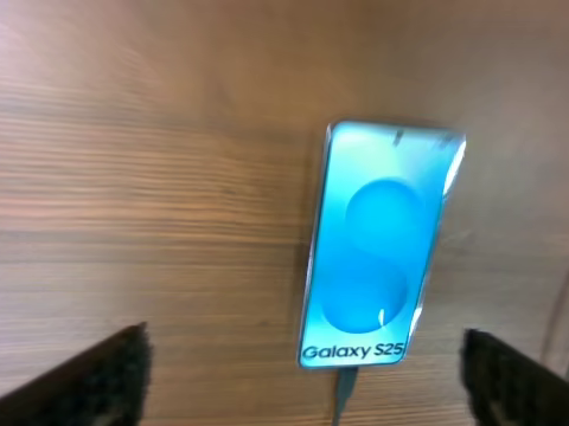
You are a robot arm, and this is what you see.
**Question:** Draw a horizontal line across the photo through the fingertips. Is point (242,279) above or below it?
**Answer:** above

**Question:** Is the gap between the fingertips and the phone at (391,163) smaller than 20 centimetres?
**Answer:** yep

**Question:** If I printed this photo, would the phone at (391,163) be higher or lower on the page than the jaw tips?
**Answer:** higher

